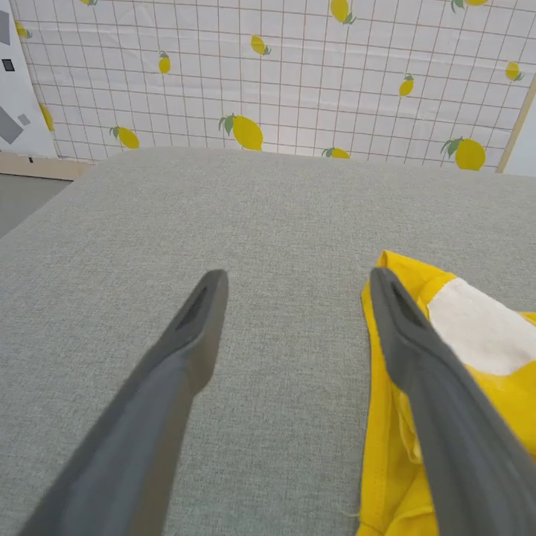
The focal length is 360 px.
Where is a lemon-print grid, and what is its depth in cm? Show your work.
Position in the image: (313, 90)
Edges: (34, 84), (530, 84)
Apparent size = 530 - 34 = 496 px
Actual size: about 124.2 cm
Depth = focal length * actual size / apparent size = 360 * 124.2 / 496 = 90.1 cm
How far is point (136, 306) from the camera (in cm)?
25.3
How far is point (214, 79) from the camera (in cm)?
89.4
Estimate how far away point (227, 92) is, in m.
0.911
